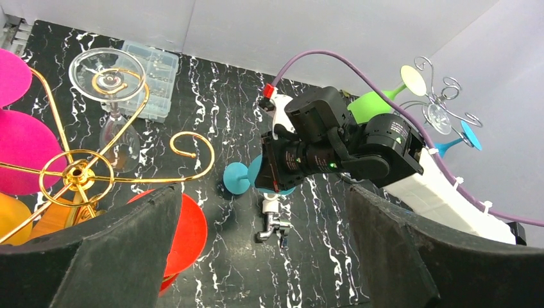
### Checking: how far is the gold rack near (77, 170) from my camera right now?
Options: 0.165 m | 0.364 m | 0.245 m | 0.541 m
0.245 m

### I need to know if point (256, 165) is closer than 0.9 m to the camera.
Options: No | Yes
Yes

### Out of point (303, 238) and point (461, 273), which one is the farther away?
Options: point (461, 273) | point (303, 238)
point (303, 238)

### For the log: distance between point (228, 170) and point (78, 269)?
Options: 0.912 m | 0.577 m
0.577 m

### Compute the depth of point (228, 170) in camera coordinates.
Options: 0.927 m | 0.644 m
0.644 m

### Camera distance of point (320, 99)?
Options: 0.551 m | 0.330 m | 0.198 m
0.330 m

### From the camera, how far is point (357, 284)?
Options: 0.693 m | 1.228 m
0.693 m

